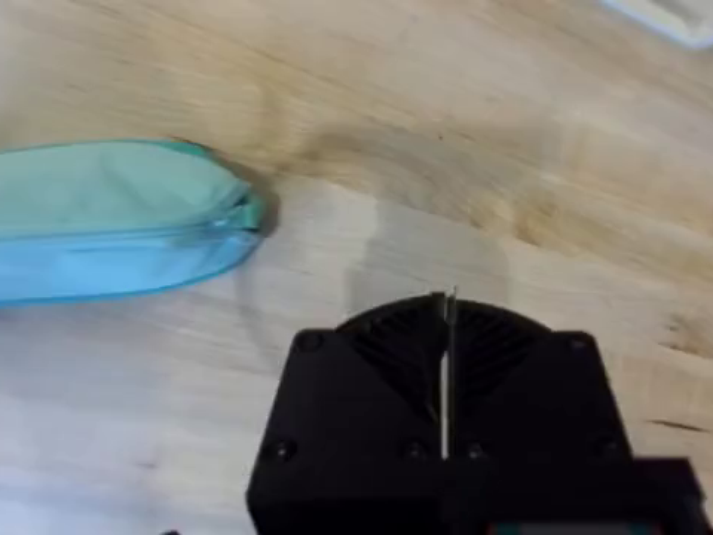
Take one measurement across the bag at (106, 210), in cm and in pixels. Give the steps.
Real size ≈ 8.5 cm
Opposite edges: (101, 142), (114, 296)
Size in the image = √((114 − 101)² + (296 − 142)²) = 155 px
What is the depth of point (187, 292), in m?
0.344
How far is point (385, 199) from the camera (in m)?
0.361
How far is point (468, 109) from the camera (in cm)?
36.3
